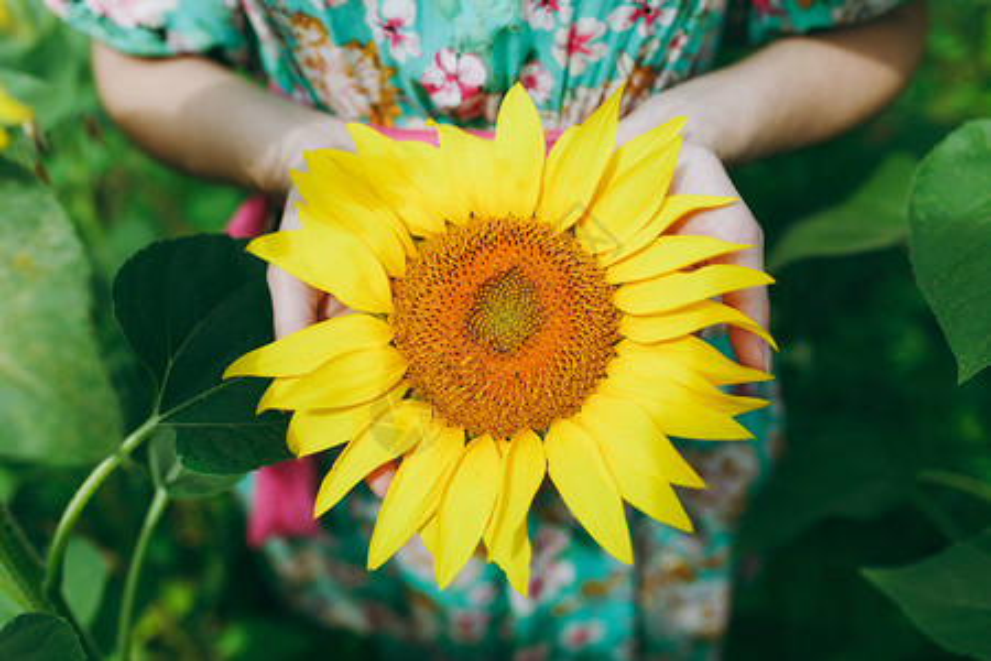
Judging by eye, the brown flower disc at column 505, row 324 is 512 mm from the camera.
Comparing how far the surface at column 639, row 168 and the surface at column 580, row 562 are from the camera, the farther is the surface at column 580, row 562.
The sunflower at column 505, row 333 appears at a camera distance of 511 mm.
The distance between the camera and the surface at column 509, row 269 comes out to 507 mm.
